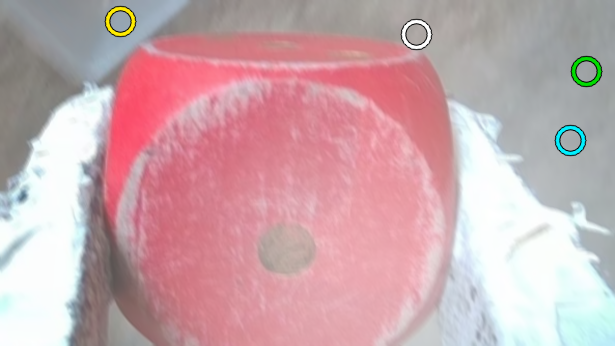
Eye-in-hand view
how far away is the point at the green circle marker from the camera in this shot Maybe 44.0 cm.
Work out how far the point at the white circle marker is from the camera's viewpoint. About 41.3 cm.
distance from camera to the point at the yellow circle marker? Roughly 34.4 cm.
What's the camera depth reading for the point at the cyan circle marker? I'd say 46.6 cm.
